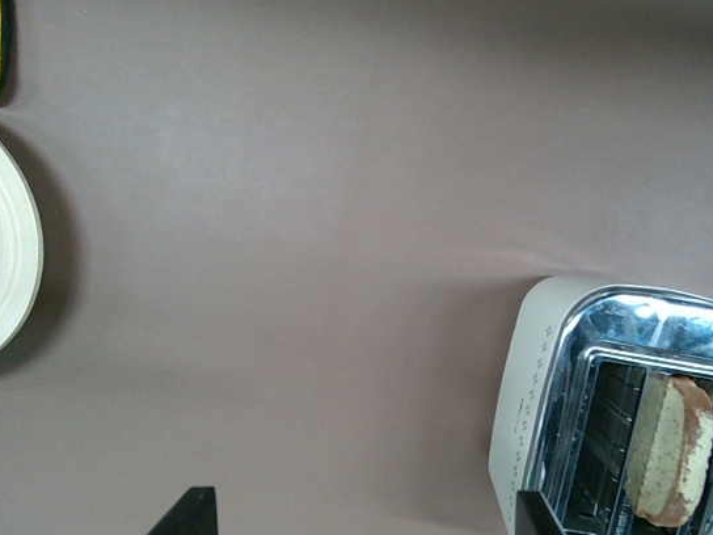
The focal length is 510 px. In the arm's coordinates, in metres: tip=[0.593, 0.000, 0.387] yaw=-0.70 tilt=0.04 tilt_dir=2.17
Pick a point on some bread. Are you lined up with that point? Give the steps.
Bread: pixel (670, 449)
Spot straight below the gripper: (404, 334)
Offset right in the image ≈ 0.185 m
Offset up in the image ≈ -0.051 m
Image right, in the arm's axes = (cos(yaw), sin(yaw)) = (cos(-0.70), sin(-0.70)) = (0.765, -0.644)
Image up, in the arm's axes = (-sin(yaw), cos(yaw)) = (0.644, 0.765)
Move = offset right × image right + offset up × image up = 0.185 × (0.765, -0.644) + (-0.051) × (0.644, 0.765) = (0.109, -0.158) m
New position = tip + move = (0.593, 0.000) + (0.109, -0.158) = (0.702, -0.158) m
Distance to move = √(0.109² + (-0.158)²) = 0.192 m
Lined up (within 0.02 m)? 0.192 ≥ 0.02, so no
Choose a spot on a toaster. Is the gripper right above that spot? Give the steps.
Toaster: pixel (591, 337)
Spot straight below the gripper: (404, 334)
Offset right in the image ≈ 0.140 m
Offset up in the image ≈ 0.022 m
Image right, in the arm's axes = (cos(yaw), sin(yaw)) = (cos(-0.70), sin(-0.70)) = (0.765, -0.644)
Image up, in the arm's axes = (-sin(yaw), cos(yaw)) = (0.644, 0.765)
Move = offset right × image right + offset up × image up = 0.140 × (0.765, -0.644) + 0.022 × (0.644, 0.765) = (0.121, -0.073) m
New position = tip + move = (0.593, 0.000) + (0.121, -0.073) = (0.714, -0.073) m
Distance to move = √(0.121² + (-0.073)²) = 0.141 m
Lined up (within 0.02 m)? 0.141 ≥ 0.02, so no
